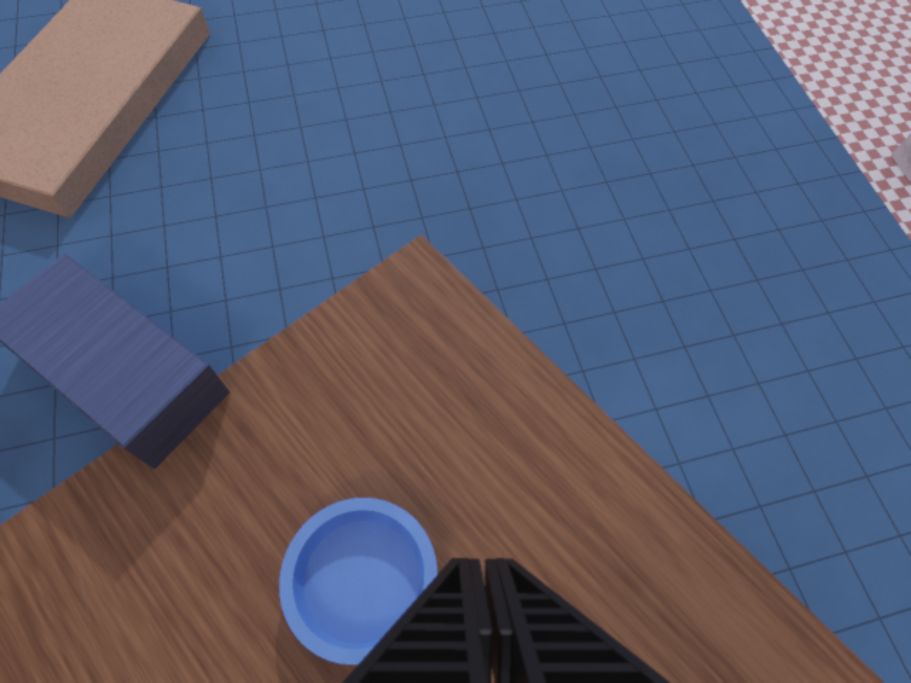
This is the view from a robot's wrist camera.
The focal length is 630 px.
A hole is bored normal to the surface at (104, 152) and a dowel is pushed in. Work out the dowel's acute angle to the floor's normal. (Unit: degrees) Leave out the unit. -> 90
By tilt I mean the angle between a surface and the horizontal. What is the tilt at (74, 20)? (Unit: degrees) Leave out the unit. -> 0
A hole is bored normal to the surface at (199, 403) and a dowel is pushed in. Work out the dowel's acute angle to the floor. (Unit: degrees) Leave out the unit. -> 0
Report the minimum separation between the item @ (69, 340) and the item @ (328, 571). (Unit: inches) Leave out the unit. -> 2.4
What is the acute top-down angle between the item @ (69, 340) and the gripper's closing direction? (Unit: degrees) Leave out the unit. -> 36
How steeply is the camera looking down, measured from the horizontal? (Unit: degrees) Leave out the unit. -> 63
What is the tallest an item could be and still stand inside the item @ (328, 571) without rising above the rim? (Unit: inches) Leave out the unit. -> 0.4
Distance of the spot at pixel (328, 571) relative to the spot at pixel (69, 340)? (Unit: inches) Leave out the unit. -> 4.8
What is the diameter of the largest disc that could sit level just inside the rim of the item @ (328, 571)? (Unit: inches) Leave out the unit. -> 1.7
